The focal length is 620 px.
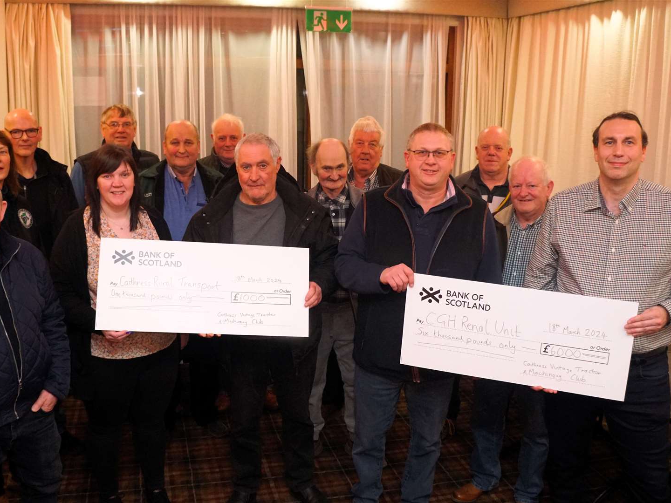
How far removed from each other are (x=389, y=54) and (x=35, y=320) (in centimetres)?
441

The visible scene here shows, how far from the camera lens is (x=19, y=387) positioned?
207cm

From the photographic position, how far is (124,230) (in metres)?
2.55

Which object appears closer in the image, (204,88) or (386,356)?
(386,356)

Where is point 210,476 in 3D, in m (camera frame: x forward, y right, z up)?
(3.22, -0.65, -1.18)

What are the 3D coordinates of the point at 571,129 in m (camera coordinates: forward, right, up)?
(5.31, 1.95, 1.01)

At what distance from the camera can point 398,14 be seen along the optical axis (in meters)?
5.70

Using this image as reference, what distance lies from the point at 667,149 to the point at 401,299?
2.95 m

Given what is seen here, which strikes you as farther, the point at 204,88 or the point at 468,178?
the point at 204,88

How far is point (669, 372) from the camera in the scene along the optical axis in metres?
3.59

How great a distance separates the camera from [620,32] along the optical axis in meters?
4.85

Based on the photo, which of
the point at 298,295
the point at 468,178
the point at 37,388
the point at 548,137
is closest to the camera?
the point at 37,388

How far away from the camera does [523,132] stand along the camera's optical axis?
583cm

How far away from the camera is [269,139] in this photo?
2688mm

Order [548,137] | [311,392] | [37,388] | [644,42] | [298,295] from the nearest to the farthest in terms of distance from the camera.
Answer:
[37,388]
[298,295]
[311,392]
[644,42]
[548,137]

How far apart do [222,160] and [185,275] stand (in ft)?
5.51

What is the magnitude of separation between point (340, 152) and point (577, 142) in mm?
2793

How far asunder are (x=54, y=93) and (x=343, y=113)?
2.52m

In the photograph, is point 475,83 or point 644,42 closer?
point 644,42

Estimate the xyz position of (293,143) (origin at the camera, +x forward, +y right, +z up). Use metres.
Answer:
(5.64, -0.39, 0.98)

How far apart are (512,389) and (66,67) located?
14.0ft

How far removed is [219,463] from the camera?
3.35 m

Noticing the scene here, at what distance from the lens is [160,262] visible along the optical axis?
248 centimetres
